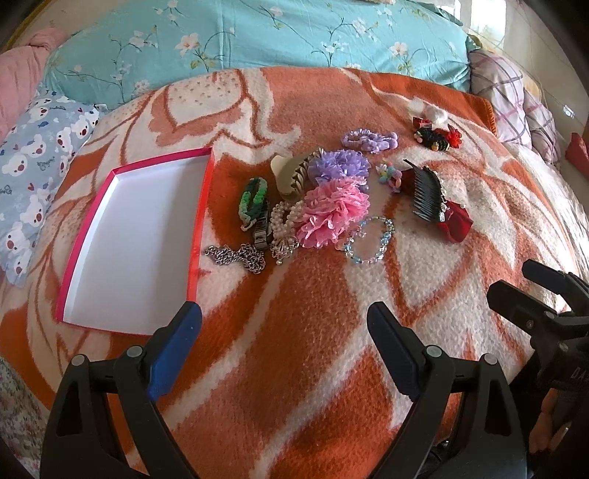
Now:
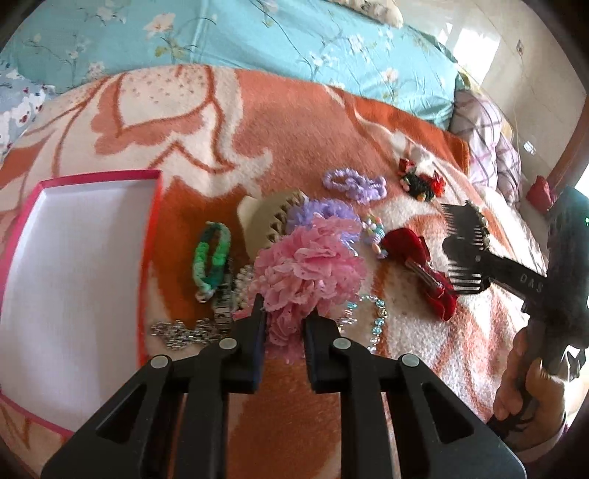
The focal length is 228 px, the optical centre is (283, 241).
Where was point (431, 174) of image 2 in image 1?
[446, 128]
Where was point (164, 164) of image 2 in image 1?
[214, 145]
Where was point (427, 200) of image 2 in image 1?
[442, 149]
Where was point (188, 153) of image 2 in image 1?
[233, 136]
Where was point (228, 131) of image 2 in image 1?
[263, 117]
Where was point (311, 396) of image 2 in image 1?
[324, 290]
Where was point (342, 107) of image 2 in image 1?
[360, 84]
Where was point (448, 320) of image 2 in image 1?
[461, 242]
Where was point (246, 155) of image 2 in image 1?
[280, 132]
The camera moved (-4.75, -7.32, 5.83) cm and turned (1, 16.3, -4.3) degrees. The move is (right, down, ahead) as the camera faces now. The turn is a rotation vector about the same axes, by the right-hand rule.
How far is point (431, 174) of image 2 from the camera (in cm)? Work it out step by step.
Match in image 1: (446, 128)
Lens distortion: too large to triangulate
Estimated depth ≈ 40.1 cm
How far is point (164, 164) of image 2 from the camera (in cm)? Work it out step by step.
Match in image 1: (214, 145)
Lens distortion: too large to triangulate
Estimated depth ≈ 27.6 cm
